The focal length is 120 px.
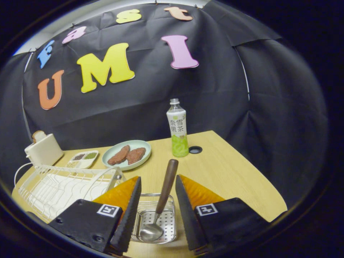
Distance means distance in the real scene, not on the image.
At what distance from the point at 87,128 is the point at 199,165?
0.655m

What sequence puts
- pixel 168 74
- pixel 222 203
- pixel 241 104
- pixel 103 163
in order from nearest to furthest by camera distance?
pixel 222 203 < pixel 103 163 < pixel 168 74 < pixel 241 104

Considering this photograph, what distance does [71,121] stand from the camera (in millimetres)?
529

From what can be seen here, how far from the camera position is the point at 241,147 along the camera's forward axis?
777mm

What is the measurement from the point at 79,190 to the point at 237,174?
443mm

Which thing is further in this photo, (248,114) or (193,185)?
(248,114)

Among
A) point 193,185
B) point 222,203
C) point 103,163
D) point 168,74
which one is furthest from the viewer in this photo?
point 168,74

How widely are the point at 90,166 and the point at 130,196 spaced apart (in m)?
0.403

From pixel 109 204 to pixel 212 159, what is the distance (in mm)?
327

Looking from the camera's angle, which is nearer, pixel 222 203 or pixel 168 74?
pixel 222 203

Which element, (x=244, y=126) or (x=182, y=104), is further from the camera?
(x=244, y=126)

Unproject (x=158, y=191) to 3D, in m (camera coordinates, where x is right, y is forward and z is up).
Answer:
(-0.027, 0.238, -0.172)

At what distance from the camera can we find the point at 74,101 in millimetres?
500

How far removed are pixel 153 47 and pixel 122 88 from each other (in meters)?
0.331

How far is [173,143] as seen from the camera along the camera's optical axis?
0.371m

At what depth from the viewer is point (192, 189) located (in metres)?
0.104

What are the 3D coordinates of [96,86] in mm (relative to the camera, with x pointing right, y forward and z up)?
(-415, 505, 285)

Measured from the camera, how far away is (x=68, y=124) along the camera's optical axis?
53.0cm

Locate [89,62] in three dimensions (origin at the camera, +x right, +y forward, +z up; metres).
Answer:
(-0.464, 0.435, 0.467)

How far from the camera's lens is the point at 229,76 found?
0.593 metres

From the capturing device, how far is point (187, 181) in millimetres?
124

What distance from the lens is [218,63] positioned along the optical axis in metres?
0.560

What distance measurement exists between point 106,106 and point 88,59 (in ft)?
1.294
